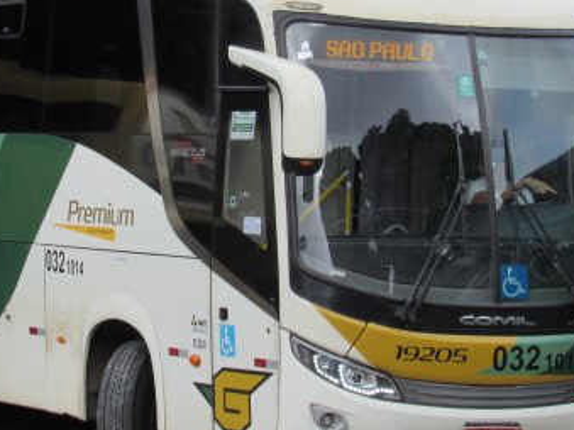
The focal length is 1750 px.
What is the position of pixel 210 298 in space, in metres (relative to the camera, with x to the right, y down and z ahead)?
(-0.43, 0.48, 9.94)

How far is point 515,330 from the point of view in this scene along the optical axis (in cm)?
946

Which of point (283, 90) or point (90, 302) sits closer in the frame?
point (283, 90)

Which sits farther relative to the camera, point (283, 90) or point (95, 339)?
point (95, 339)

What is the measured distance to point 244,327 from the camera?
9.70 meters

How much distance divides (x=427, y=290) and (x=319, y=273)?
583 millimetres

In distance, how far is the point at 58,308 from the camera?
1138 centimetres

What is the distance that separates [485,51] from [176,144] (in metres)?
1.87

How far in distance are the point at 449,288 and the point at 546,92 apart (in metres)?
1.39

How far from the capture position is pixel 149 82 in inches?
415

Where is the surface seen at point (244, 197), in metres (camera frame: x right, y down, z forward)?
(-0.24, -0.10, 9.76)

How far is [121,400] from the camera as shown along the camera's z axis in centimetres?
1048

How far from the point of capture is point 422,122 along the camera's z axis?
960cm

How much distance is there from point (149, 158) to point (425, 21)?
74.6 inches

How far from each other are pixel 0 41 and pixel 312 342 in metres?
3.95

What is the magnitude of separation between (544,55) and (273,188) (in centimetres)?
183

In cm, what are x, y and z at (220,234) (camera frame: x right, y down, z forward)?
(-37, 11, 989)

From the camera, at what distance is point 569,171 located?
992 centimetres

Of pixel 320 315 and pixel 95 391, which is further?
pixel 95 391

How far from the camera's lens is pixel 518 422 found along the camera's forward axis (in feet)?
31.0

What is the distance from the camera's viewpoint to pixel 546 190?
9.79m
